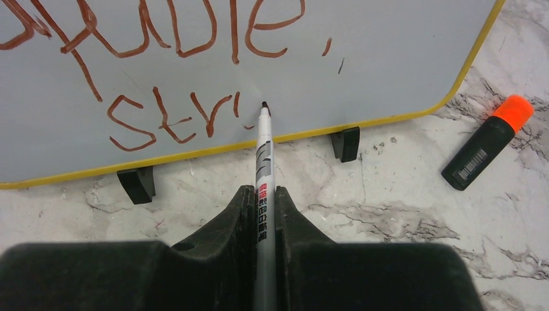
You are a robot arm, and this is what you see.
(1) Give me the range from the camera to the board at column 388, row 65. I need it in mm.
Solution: 187 millimetres
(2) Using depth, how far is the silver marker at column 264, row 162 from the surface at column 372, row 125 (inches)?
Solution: 5 inches
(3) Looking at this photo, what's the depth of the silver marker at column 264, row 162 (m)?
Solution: 0.15 metres
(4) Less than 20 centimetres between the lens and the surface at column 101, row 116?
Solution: Yes
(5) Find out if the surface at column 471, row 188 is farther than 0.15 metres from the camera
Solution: Yes
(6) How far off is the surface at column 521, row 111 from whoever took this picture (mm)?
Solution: 252 millimetres
